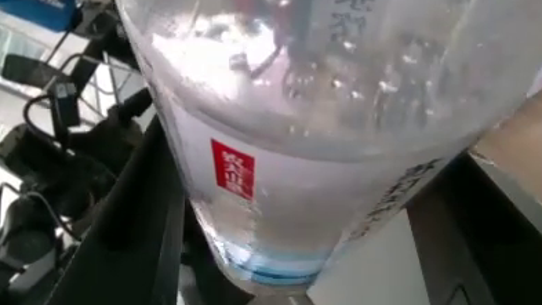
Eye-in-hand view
Distance from pixel (54, 264) to pixel (21, 142), in cm?
=> Around 16.6 cm, point to point.
Distance from pixel (116, 146) to pixel (2, 229), in cm?
=> Around 17.1 cm, point to point.
Distance from pixel (516, 127) to pixel (97, 151), in cm?
=> Around 50.4 cm, point to point.
Work out how far pixel (116, 146) is from the camera's viewpoint. Answer in cm.
=> Pixel (116, 146) sits about 55.6 cm away.
If I'm looking through this camera, how far away is pixel (54, 264), in cm?
=> Around 55.5 cm.
